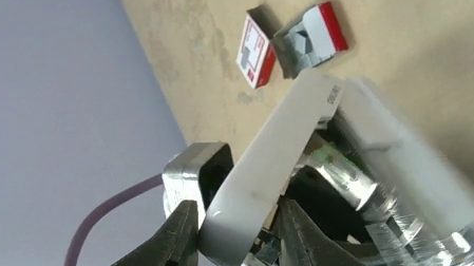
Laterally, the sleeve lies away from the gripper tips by 1.1cm to the right.
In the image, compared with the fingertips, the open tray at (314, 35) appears higher.
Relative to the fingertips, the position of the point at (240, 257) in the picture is lower.
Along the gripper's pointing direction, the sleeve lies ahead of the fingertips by 24.8cm.
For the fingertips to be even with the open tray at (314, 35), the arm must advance 19.1cm.
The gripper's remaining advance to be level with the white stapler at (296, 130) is 2.5cm.
